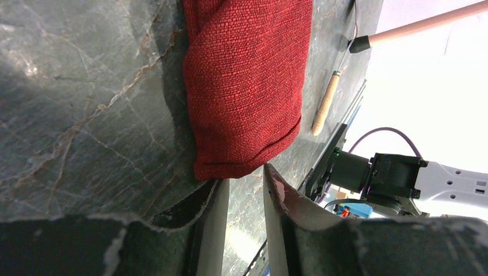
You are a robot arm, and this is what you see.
How much more forward travel do the fingers need to be level with the wooden-handled utensil?
approx. 13.9 cm

By how much, and which way, is the wooden-handled utensil off to the side of the gripper?
right 9.6 cm

